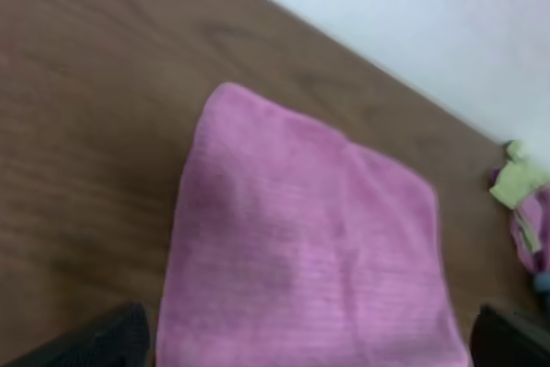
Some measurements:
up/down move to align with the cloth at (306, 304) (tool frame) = down: 12.5 centimeters
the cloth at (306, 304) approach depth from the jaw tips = 14.2 centimeters
